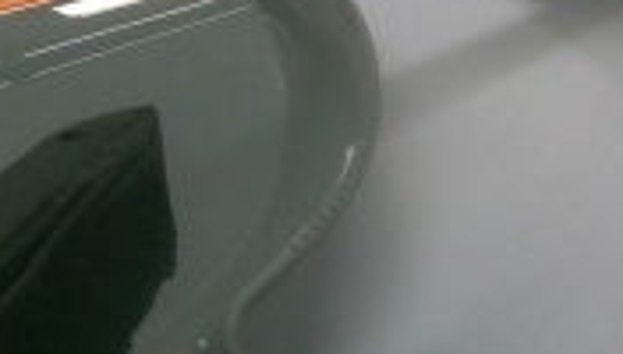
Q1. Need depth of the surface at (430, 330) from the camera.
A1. 6.6 in from the camera.

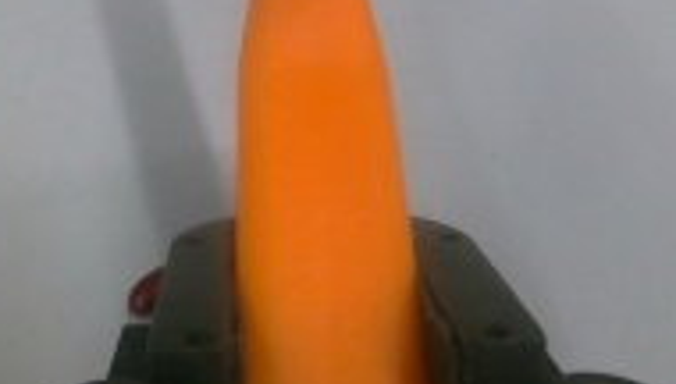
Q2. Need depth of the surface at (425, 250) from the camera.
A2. 3.8 in from the camera.

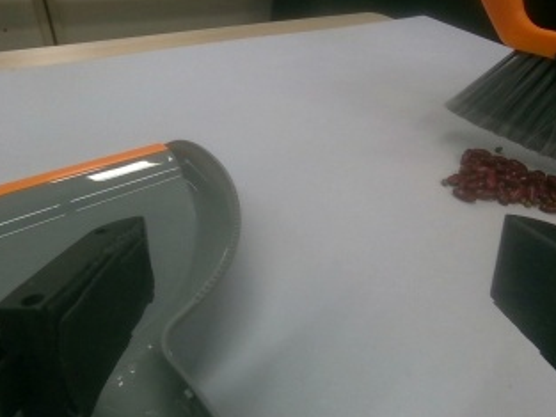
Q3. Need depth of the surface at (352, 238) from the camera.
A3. 8.6 in from the camera.

